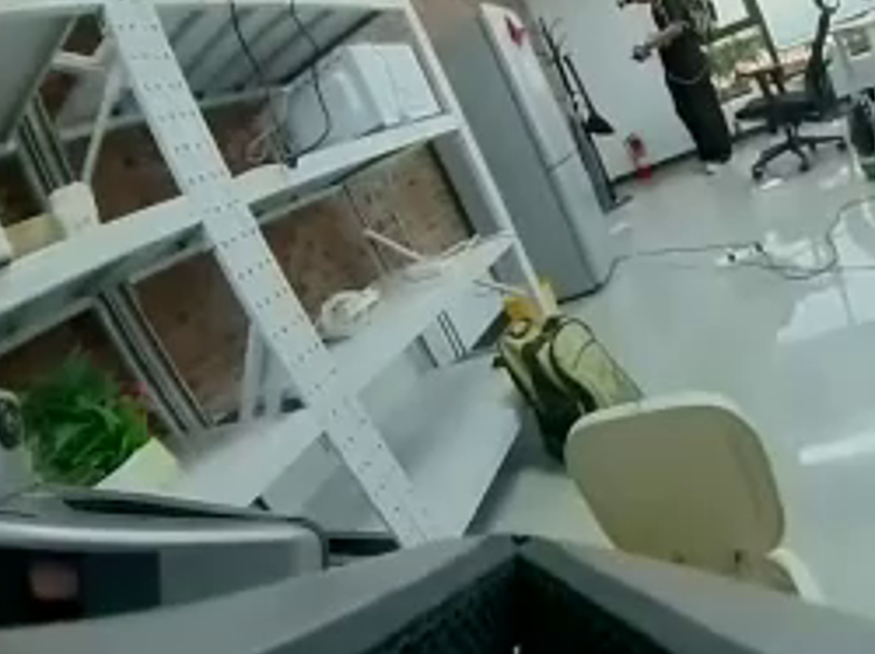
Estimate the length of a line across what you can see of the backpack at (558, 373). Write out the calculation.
Real size ≈ 26.4 cm
Edges: (526, 398), (601, 341)
Size in pixels = √((601 - 526)² + (398 - 341)²) = 94 px
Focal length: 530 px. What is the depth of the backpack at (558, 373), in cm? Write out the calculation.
Distance from the camera = focal length × real size / size in pixels = 530 × 26.4 / 94 = 148.9 cm
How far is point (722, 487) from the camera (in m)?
0.464
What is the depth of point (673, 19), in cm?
368.9
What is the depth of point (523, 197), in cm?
255.6
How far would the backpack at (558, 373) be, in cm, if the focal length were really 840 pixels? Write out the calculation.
Distance from the camera = focal length × real size / size in pixels = 840 × 26.4 / 94 = 235.9 cm
